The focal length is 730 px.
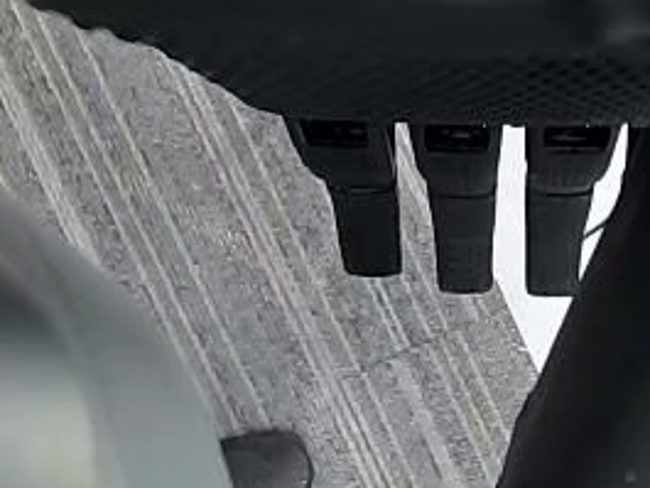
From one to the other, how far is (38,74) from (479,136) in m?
0.584

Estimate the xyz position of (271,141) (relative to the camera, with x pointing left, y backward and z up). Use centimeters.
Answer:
(3.9, -64.2, 8.2)

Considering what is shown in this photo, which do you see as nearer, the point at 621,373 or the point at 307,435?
the point at 621,373

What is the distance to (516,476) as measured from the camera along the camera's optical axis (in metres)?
0.067

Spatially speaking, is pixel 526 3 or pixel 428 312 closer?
pixel 526 3

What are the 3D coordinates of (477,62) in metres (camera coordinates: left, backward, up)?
(-0.015, -0.073, 0.018)

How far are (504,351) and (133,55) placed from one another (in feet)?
1.231

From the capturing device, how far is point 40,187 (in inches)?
24.88

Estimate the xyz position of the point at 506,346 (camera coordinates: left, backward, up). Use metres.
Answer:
(-0.149, -0.597, -0.085)

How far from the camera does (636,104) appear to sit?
7.5cm

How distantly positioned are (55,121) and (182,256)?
0.137 metres

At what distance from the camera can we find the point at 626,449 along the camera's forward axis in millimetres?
52

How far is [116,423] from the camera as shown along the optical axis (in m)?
0.132

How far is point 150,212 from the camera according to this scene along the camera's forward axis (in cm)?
62.9

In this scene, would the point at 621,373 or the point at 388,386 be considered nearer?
the point at 621,373

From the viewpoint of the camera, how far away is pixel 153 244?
2.040ft

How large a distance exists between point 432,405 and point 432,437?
0.026 m

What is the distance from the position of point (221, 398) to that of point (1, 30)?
12.71 inches

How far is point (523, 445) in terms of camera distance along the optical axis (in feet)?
0.216

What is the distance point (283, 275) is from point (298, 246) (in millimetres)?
27

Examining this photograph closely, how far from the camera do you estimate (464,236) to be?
0.152m
